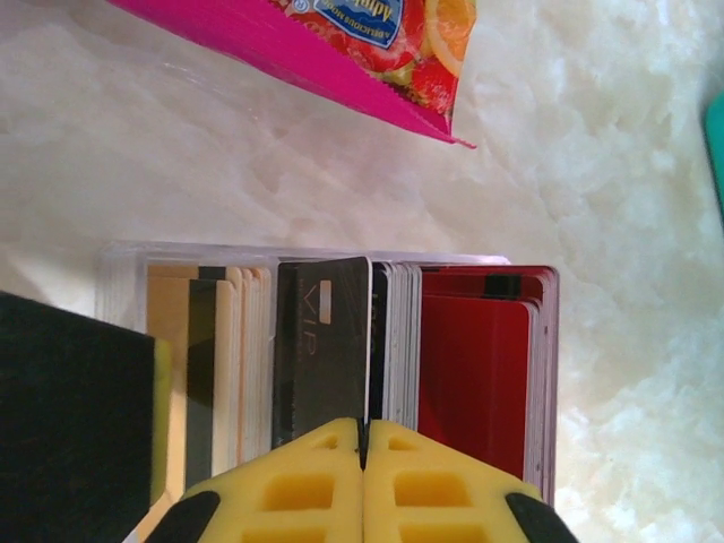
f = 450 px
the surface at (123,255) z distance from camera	0.15 metres
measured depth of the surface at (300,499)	0.07 metres
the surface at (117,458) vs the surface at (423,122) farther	the surface at (423,122)
